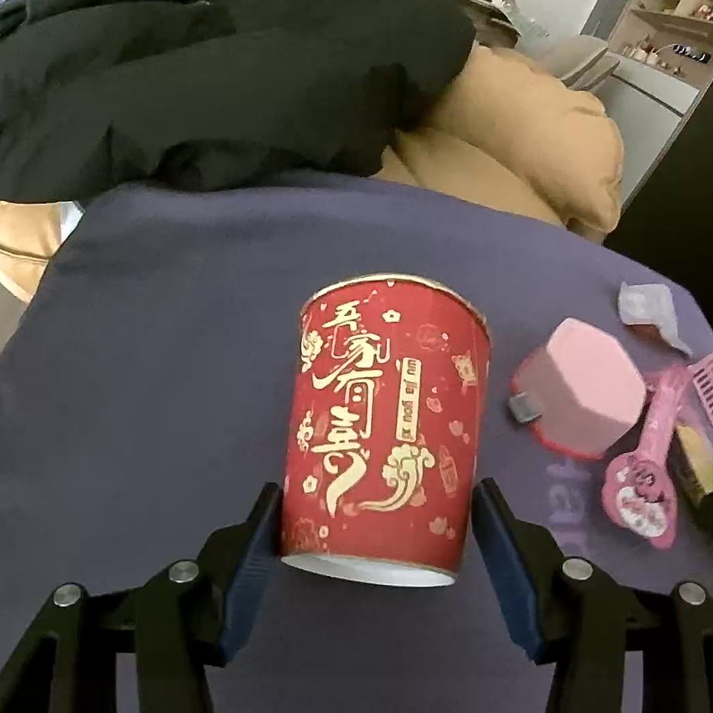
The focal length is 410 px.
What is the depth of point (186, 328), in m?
0.173
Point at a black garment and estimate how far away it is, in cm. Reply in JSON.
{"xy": [191, 75], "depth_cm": 18.9}
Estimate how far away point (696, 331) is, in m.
0.302
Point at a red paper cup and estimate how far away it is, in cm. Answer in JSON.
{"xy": [393, 367], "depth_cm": 11.1}
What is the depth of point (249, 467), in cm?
14.6
